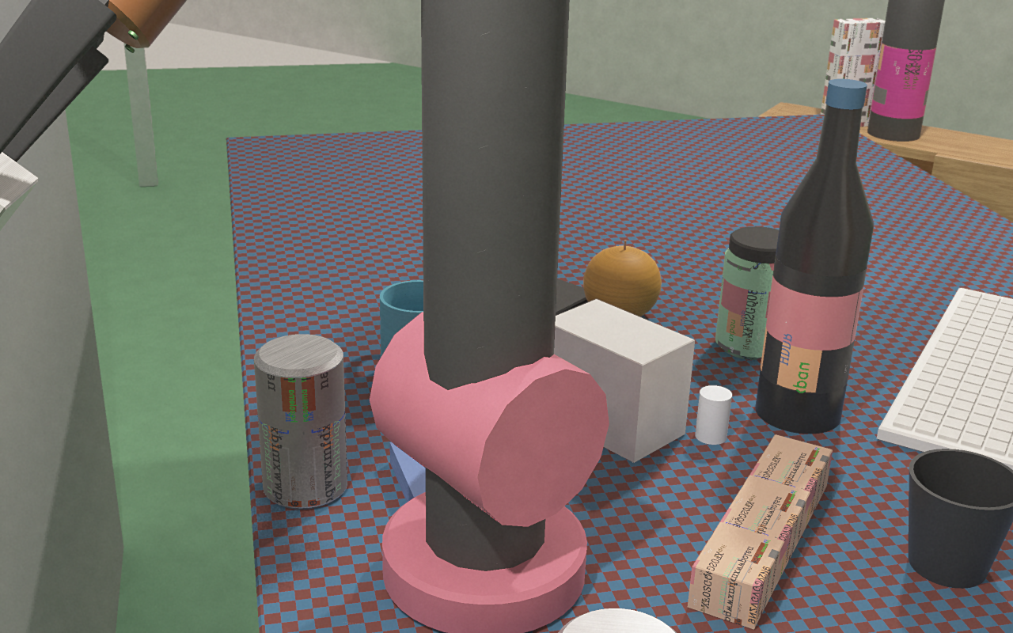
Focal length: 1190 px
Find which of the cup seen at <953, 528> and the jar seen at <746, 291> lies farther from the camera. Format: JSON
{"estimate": "jar"}
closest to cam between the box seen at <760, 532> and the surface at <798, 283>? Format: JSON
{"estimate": "box seen at <760, 532>"}
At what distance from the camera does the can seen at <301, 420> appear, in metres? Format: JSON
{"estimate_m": 0.875}
